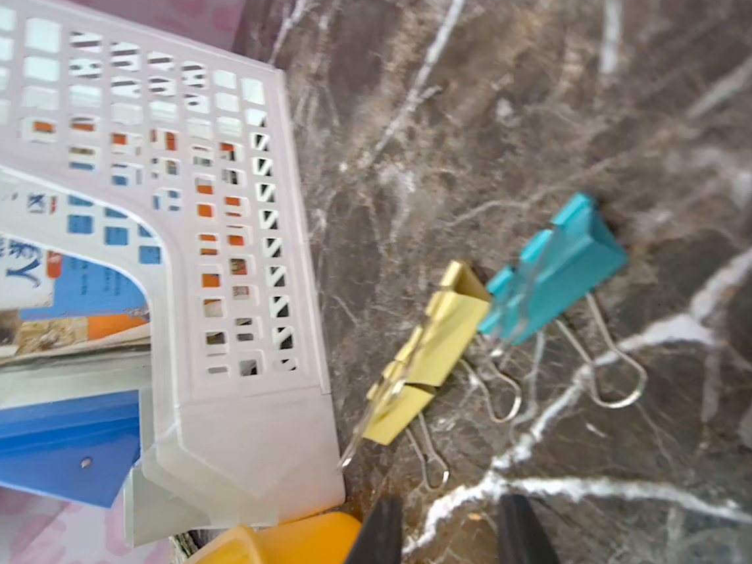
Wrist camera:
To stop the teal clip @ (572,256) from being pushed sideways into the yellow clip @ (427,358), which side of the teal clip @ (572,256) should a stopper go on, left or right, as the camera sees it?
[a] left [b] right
a

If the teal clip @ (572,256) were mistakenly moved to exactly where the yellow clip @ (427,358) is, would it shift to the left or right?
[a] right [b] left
b

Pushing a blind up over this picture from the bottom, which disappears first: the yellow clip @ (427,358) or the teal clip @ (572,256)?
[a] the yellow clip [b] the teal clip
a

